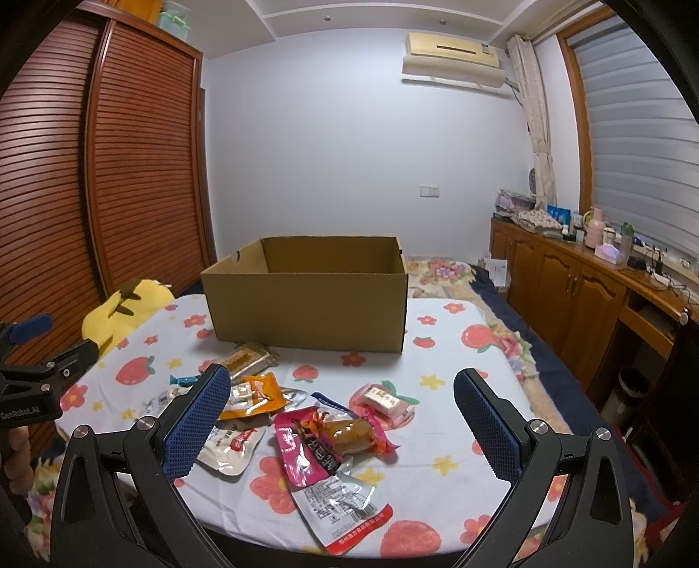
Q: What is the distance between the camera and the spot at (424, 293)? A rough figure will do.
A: 4 ft
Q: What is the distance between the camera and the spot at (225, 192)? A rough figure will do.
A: 7 ft
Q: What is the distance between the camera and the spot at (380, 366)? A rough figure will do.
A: 1 ft
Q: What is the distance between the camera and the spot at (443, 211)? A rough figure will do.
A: 7 ft
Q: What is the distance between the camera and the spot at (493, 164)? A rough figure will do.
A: 6 ft
